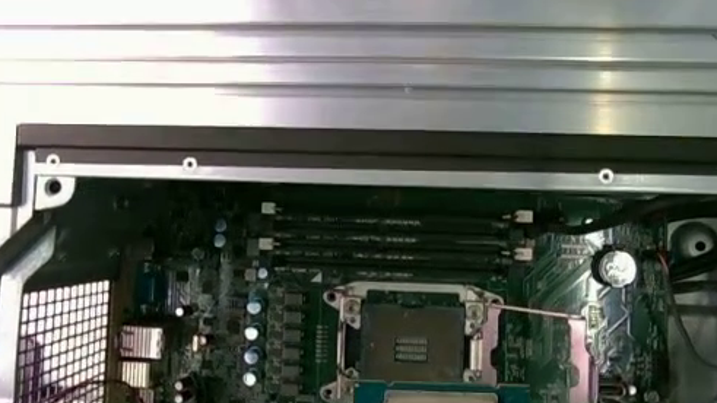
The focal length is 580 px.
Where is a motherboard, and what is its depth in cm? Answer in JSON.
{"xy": [288, 314], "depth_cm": 32.8}
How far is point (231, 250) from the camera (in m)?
0.34
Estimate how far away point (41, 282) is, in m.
0.25
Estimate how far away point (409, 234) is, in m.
0.33
